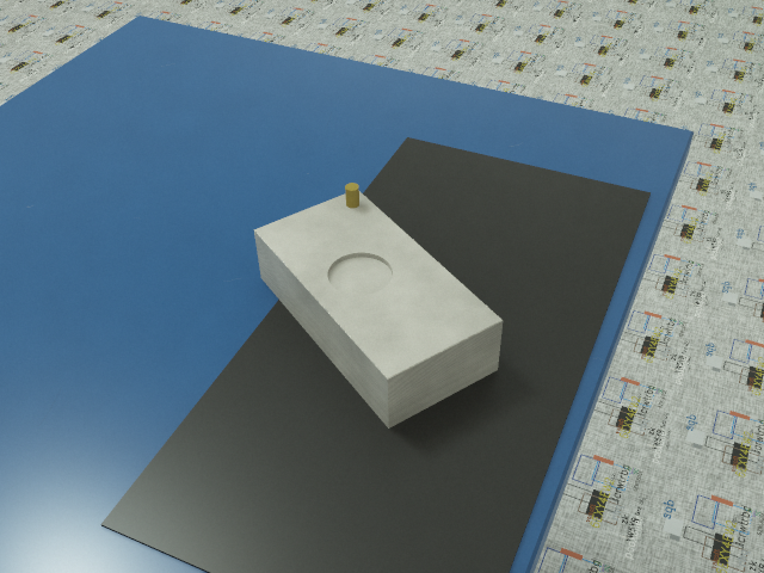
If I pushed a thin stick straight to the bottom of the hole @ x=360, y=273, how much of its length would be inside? 4 mm
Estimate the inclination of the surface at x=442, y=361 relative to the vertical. 0°
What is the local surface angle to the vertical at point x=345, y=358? 0°
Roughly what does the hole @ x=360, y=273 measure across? 42 mm
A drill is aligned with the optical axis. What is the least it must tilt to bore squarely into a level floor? 48°
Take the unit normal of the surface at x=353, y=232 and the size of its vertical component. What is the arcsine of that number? 90°
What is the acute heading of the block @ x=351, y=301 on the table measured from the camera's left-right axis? 57°
